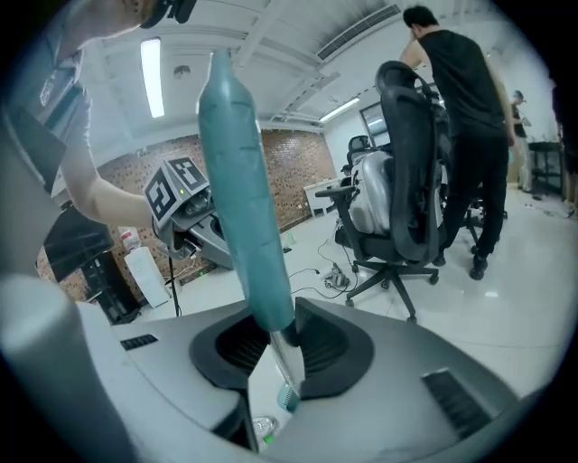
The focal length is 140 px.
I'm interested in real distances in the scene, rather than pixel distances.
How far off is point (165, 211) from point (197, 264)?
244.9 cm

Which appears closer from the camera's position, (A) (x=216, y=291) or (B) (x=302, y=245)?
(A) (x=216, y=291)

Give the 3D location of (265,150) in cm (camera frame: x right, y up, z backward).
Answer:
(-42.1, 178.2, -281.6)

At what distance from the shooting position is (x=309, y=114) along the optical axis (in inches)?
122.94

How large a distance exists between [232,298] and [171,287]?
3.844ft

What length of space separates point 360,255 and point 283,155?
124.63 inches

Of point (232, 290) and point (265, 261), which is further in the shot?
point (232, 290)

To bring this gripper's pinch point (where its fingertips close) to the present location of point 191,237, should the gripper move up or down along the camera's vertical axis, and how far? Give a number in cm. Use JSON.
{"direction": "up", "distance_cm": 4.2}

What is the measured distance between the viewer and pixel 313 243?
6.266 feet

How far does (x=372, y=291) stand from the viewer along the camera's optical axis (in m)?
0.793

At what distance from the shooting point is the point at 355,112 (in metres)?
3.031

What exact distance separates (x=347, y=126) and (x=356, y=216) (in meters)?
4.395

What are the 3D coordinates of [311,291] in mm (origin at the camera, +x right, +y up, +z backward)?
(211, -496, -1026)

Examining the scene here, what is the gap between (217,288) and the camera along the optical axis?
1.545 meters

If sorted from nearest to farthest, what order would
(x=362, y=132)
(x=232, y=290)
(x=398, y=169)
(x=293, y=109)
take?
(x=398, y=169)
(x=232, y=290)
(x=293, y=109)
(x=362, y=132)

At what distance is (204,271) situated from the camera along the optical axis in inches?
84.62

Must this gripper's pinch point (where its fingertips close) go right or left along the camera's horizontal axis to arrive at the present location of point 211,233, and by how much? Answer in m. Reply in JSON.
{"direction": "left", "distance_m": 0.096}

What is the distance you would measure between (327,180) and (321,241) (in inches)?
99.88

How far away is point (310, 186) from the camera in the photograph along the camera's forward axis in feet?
11.045

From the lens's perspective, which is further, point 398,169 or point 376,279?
point 376,279

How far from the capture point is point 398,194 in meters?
0.391

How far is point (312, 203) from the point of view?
349.0 centimetres

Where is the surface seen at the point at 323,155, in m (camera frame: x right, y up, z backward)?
(1.255, 2.392, -3.978)

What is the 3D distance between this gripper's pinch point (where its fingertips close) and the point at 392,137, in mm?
499

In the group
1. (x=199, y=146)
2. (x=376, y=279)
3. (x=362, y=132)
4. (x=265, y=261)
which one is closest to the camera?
(x=265, y=261)

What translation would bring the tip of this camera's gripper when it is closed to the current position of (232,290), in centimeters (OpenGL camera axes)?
(-57.8, -63.4, -130.1)

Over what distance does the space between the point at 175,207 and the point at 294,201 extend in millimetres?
3261
